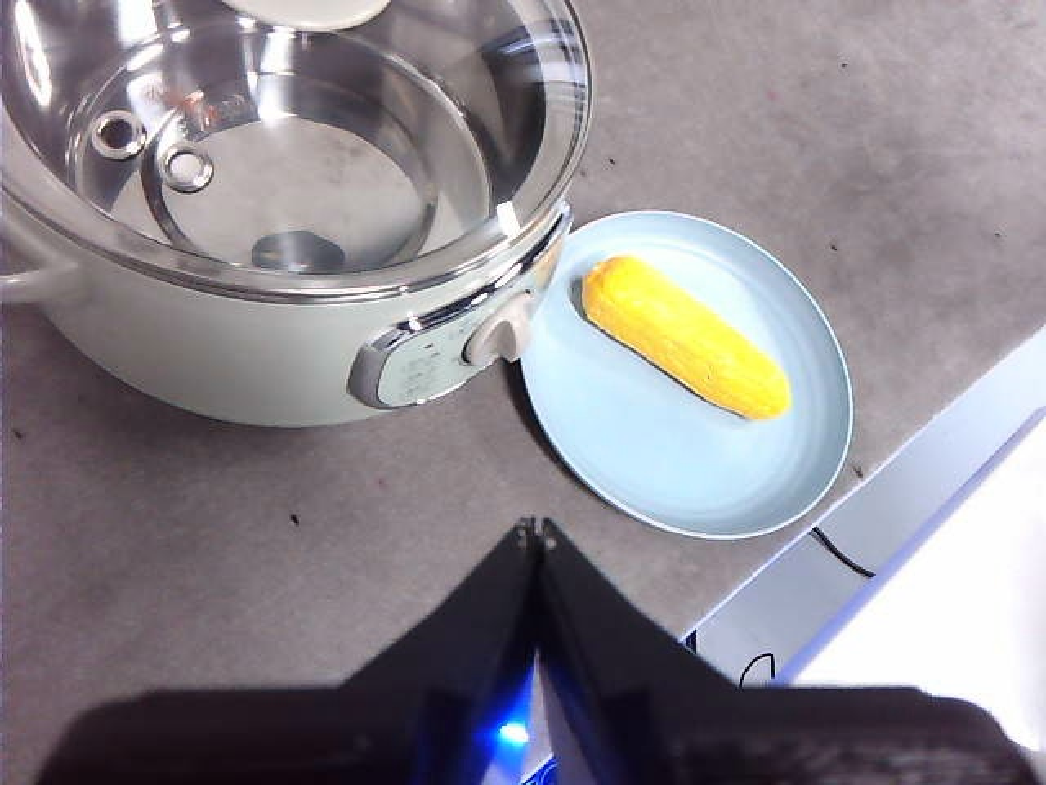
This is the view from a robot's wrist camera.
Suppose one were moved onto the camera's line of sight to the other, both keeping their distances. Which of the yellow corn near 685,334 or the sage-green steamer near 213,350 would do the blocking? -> the sage-green steamer
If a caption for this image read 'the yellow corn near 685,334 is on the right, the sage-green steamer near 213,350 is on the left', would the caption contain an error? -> no
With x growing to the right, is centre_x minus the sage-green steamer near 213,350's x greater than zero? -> yes
